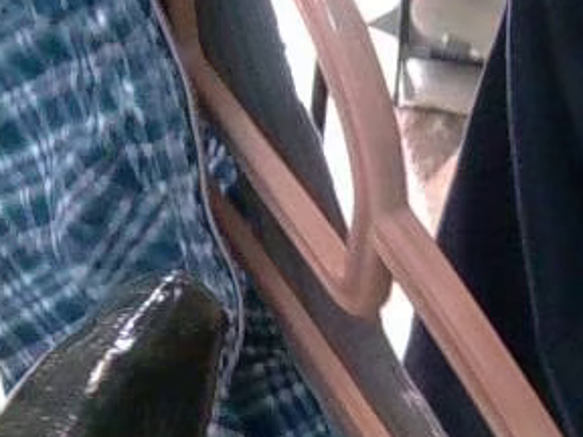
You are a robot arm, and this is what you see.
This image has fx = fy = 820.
distance from the surface at column 51, row 411 to the surface at column 136, row 79 - 14.8 cm
greater camera distance (the surface at column 51, row 411, the surface at column 191, row 353) - the surface at column 191, row 353
range to the surface at column 126, row 391 - 7.5 cm
the surface at column 551, row 88 observed depth - 24.7 cm
the surface at column 136, row 79 depth (from camera) - 20.8 cm
more remote of the surface at column 391, row 261 and the surface at column 55, row 375 - the surface at column 391, row 261
